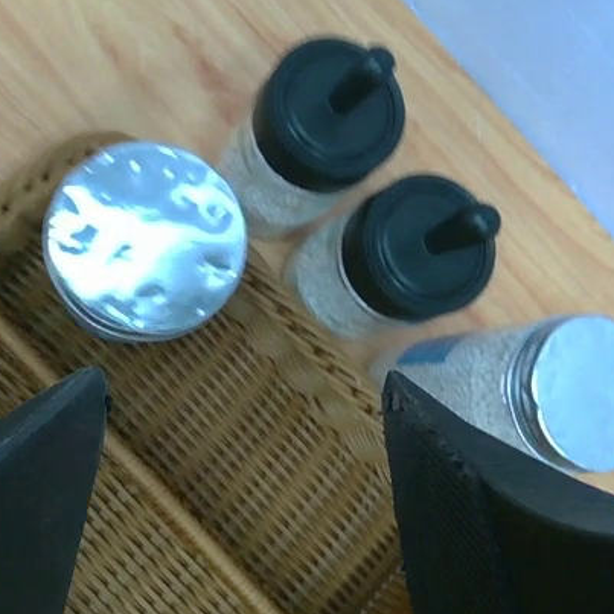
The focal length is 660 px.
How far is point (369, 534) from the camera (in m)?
0.353
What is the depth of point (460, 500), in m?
0.085
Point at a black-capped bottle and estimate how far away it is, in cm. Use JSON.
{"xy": [320, 133], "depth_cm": 26.7}
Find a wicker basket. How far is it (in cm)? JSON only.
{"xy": [281, 498], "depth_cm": 34.4}
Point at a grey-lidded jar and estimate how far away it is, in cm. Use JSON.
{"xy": [147, 229], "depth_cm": 18.9}
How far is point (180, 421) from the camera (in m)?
0.337
